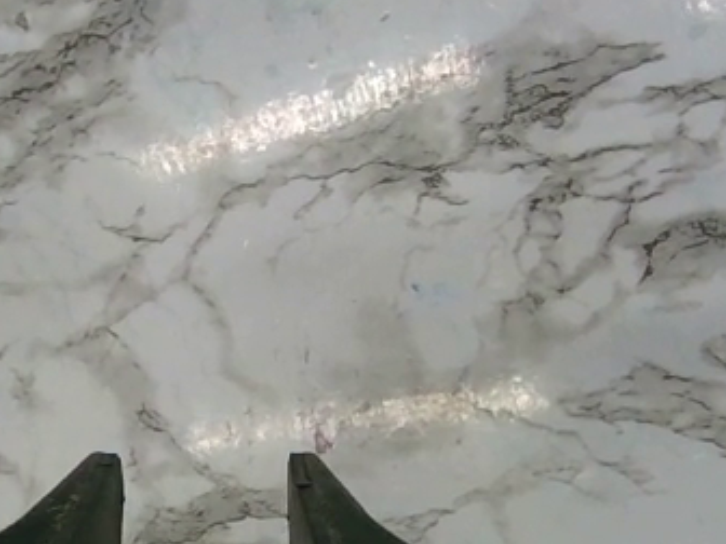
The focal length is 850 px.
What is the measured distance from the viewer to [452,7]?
0.828ft

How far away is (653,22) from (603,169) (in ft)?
0.125

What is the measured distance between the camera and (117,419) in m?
0.316

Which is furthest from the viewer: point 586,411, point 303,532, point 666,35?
point 586,411

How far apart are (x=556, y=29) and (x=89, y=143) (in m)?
0.158

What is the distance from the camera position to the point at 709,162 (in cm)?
23.9

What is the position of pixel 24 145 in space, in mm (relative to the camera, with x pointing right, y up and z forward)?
(-126, 47, 307)

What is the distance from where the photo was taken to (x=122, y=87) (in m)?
0.290

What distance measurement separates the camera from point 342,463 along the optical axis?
288mm

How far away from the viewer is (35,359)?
323 mm

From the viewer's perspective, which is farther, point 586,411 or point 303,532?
point 586,411

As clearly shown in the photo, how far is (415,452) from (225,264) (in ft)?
0.294

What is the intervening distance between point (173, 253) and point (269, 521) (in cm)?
10.3

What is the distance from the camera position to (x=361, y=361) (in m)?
0.279

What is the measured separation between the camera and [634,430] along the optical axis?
0.256 metres

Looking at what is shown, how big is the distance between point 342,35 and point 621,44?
7.8cm

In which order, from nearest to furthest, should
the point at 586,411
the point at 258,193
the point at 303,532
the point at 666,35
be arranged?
1. the point at 303,532
2. the point at 666,35
3. the point at 586,411
4. the point at 258,193

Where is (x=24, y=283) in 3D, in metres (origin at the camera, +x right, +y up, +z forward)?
(-0.132, -0.004, 0.319)

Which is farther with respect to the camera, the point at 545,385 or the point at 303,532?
the point at 545,385

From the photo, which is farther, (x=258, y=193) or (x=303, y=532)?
(x=258, y=193)

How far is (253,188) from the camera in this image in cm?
28.1

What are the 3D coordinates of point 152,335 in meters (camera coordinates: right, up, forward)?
(-0.077, -0.023, 0.304)

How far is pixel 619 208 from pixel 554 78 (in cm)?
4.0
